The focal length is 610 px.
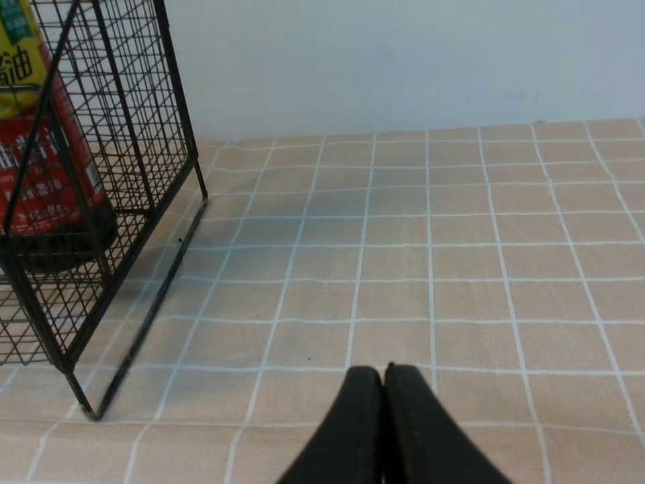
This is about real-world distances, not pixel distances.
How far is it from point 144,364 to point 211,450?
84mm

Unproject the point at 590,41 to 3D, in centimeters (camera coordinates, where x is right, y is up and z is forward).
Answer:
(23.9, 17.9, 53.6)

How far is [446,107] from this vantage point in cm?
58.7

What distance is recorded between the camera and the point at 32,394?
1.161 ft

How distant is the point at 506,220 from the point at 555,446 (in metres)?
0.21

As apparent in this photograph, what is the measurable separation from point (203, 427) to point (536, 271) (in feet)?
0.75

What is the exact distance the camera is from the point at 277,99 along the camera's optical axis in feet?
1.97

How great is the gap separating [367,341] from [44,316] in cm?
17.0

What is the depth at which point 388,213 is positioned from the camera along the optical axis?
0.48m

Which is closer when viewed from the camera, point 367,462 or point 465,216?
point 367,462

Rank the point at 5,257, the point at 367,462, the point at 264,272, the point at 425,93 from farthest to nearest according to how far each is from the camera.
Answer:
the point at 425,93 > the point at 264,272 > the point at 5,257 > the point at 367,462

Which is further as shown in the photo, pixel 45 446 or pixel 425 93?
pixel 425 93

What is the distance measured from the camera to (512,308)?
366 millimetres

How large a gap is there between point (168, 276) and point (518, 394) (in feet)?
0.83

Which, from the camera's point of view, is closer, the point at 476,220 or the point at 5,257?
the point at 5,257

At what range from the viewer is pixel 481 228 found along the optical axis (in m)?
0.44

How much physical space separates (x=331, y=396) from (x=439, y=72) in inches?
14.10

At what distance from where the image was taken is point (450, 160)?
54.3 centimetres

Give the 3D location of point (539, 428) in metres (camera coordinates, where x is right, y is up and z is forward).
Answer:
(0.105, -0.091, 0.289)

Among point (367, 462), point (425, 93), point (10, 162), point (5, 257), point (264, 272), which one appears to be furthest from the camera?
point (425, 93)

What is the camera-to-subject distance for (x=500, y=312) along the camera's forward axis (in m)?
0.36

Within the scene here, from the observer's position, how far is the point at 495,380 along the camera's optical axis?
31.9 centimetres

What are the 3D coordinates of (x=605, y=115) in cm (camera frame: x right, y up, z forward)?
(27.1, 12.1, 57.4)
